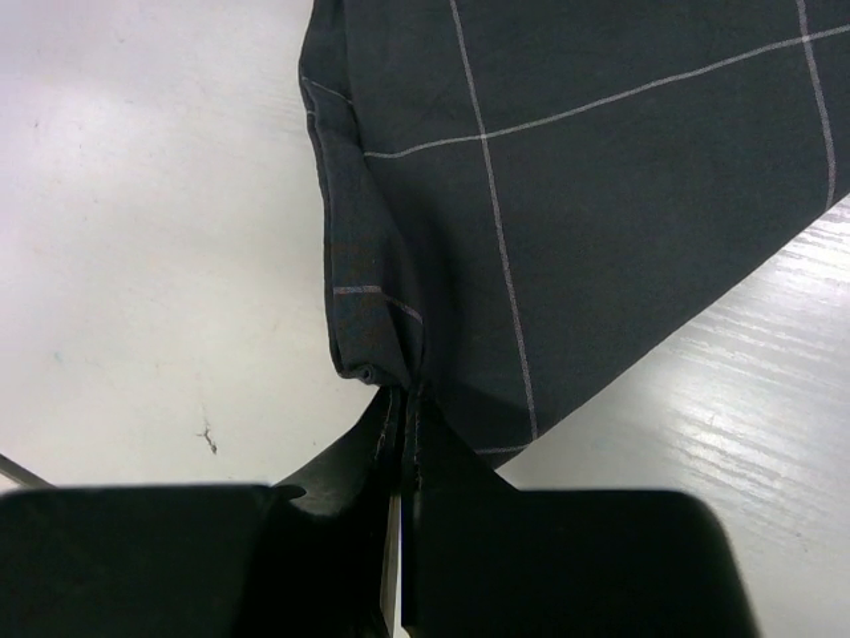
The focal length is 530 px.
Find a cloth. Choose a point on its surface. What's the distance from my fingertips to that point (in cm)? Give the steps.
Where the fingertips would meet: pixel (409, 391), depth ≈ 14.9 cm
Cloth: pixel (553, 176), depth ≈ 16.7 cm
Ahead = object depth − fingertip depth = 16.7 − 14.9 = 1.8 cm
Right of the fingertips ≈ 4.5 cm
Down from the fingertips ≈ -6.6 cm
Total distance = √(ahead² + right² + down²) = √(1.8² + 4.5² + (-6.6)²) = 8.2 cm
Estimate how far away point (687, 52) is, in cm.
15.1
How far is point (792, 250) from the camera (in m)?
0.156
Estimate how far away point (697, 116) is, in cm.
15.2
